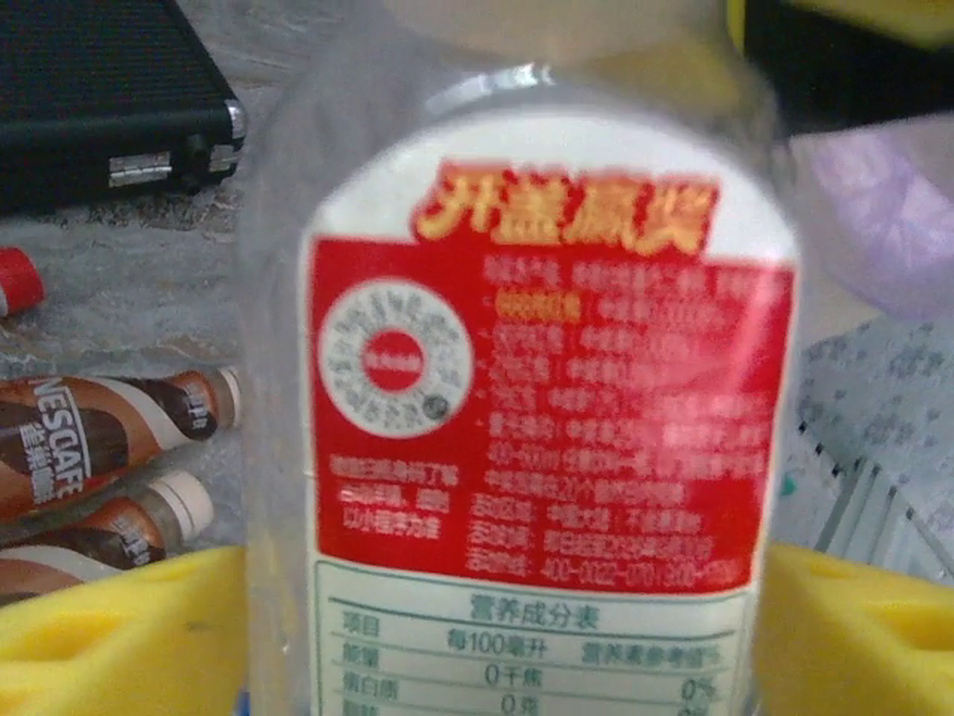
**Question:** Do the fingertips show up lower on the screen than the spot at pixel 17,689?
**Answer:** no

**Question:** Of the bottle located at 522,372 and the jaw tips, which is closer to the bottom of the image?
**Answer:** the jaw tips

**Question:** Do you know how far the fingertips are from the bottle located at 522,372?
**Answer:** 5 cm

